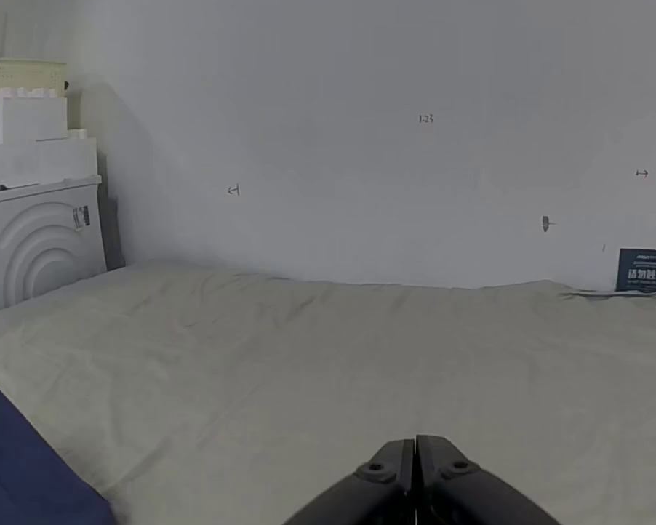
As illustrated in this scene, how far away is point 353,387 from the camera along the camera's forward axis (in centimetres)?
60.6

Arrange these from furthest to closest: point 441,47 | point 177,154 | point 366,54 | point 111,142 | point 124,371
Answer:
1. point 111,142
2. point 177,154
3. point 366,54
4. point 441,47
5. point 124,371

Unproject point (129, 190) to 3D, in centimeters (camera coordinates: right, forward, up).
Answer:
(-82.1, 158.3, 28.6)

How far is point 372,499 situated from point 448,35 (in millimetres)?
1186

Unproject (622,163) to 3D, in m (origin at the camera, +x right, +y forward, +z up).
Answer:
(0.778, 0.891, 0.274)

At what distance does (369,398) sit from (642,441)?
0.38 meters

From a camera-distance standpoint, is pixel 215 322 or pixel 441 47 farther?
pixel 441 47

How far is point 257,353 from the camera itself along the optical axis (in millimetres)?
743

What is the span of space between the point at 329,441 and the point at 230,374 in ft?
0.80

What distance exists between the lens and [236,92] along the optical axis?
1293 millimetres

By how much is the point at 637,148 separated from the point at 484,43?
51.4 cm

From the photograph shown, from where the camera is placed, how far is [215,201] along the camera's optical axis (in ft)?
4.65

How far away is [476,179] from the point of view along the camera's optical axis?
1065 mm

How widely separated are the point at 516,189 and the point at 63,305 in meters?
1.30

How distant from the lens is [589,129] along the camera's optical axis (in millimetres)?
909

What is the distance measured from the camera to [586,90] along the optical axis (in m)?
0.89

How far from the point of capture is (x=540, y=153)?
97.8 cm

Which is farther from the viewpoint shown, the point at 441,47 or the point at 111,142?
the point at 111,142

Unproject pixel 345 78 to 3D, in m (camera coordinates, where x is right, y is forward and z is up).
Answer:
(0.035, 1.141, 0.538)

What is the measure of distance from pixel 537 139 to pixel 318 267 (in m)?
0.76

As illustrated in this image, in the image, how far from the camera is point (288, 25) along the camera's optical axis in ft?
3.84

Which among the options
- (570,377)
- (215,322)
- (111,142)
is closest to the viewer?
(570,377)

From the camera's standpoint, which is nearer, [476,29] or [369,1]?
[476,29]
